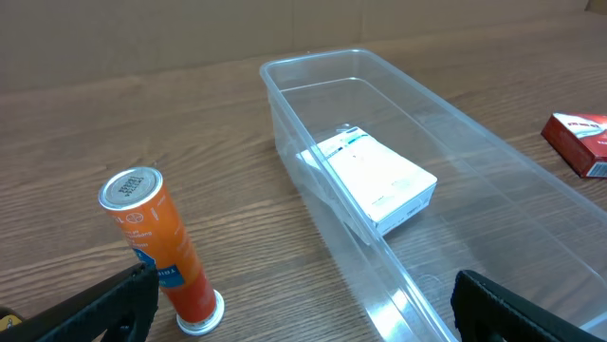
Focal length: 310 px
- how much do we shift the wrist sideways to center the fingers on the red box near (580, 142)
(in centimeters) Use a full sentence.
- The left/right gap between the gripper fingers and the red box measures 30.8 cm right.
- What depth does the camera see the red box at (centimeters)? Use a full sentence.
- From the lens, the red box is about 34.0 cm away.
